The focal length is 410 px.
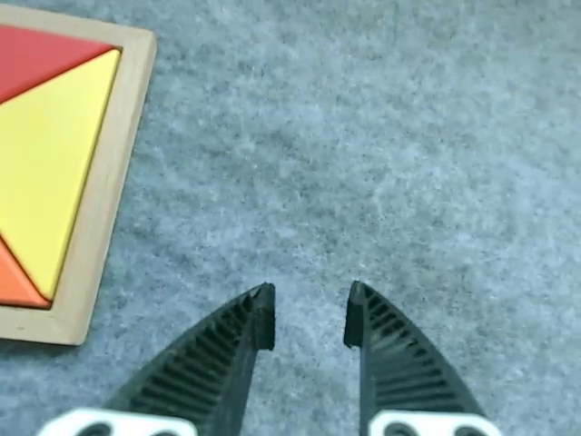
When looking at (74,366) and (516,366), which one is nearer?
(74,366)

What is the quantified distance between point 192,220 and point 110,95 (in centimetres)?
5.6

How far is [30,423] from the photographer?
0.127m

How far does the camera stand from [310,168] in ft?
0.554

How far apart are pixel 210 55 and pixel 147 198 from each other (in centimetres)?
6.9

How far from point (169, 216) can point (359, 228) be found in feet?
0.241

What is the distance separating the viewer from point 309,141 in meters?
0.172

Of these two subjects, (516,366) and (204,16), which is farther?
(204,16)

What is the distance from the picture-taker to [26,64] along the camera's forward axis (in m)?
0.151

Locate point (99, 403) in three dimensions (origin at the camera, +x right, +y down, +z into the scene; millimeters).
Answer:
(-65, 59, 131)

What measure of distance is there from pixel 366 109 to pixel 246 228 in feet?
0.250

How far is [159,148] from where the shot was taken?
0.527ft

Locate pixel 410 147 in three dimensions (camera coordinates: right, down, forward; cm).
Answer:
(4.8, -3.1, 18.0)

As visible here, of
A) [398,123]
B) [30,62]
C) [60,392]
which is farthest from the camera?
[398,123]

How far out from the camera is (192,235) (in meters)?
0.153

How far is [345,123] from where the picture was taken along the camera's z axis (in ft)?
0.584

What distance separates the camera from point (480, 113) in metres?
0.191

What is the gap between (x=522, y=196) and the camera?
0.181 m

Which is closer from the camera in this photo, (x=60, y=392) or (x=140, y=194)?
(x=60, y=392)

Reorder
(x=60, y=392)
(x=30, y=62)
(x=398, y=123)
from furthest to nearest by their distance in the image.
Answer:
(x=398, y=123)
(x=30, y=62)
(x=60, y=392)

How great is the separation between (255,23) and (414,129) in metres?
0.086

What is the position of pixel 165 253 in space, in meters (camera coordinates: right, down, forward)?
(-0.050, 0.013, 0.149)

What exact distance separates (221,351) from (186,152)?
3.63 inches
